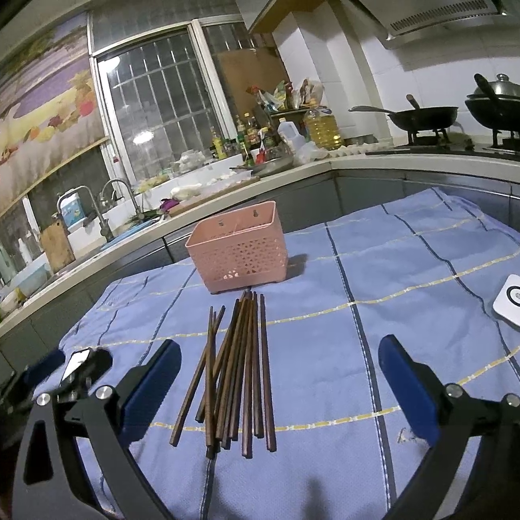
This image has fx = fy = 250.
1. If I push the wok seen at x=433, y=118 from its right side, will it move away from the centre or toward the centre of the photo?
toward the centre
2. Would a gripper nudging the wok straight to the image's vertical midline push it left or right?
left
